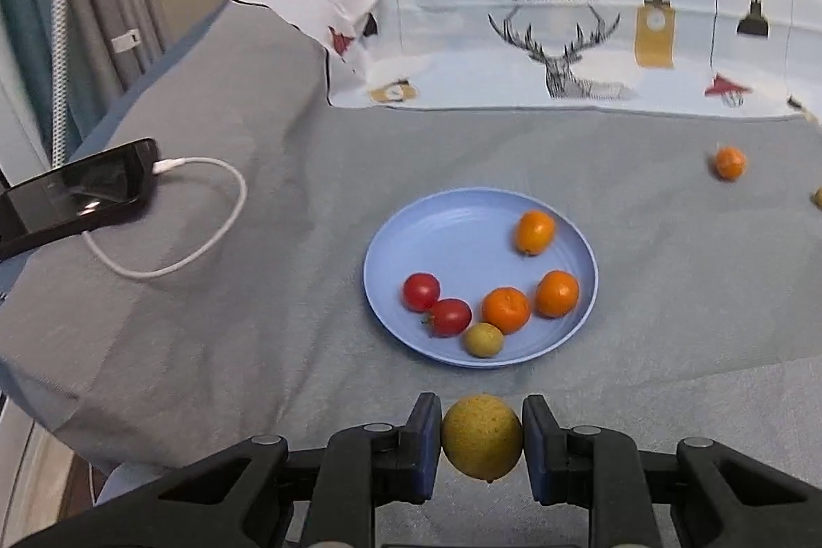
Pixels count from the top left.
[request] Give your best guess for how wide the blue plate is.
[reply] Somewhere near 197 mm.
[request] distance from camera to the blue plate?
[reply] The blue plate sits about 475 mm away.
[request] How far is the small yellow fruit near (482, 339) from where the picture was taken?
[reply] Somewhere near 387 mm.
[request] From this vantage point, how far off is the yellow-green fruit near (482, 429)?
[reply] About 125 mm.
